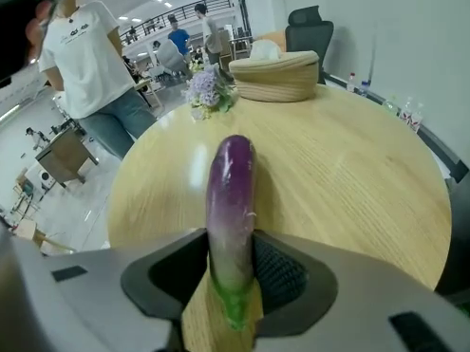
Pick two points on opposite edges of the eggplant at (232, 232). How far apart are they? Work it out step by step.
True span ~ 3.2 cm
Edge pixels: (208, 232), (252, 232)
Span in pixels = 252 - 208 = 44 px
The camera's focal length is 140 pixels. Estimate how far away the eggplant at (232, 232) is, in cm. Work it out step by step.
Distance from the camera = focal length * true span / span in pixels = 140 * 3.2 / 44 = 10.2 cm
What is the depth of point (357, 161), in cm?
15.2
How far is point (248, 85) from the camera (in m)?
0.326
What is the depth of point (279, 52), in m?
0.304
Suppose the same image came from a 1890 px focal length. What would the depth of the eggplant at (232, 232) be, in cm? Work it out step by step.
Distance from the camera = focal length * true span / span in pixels = 1890 * 3.2 / 44 = 137.5 cm
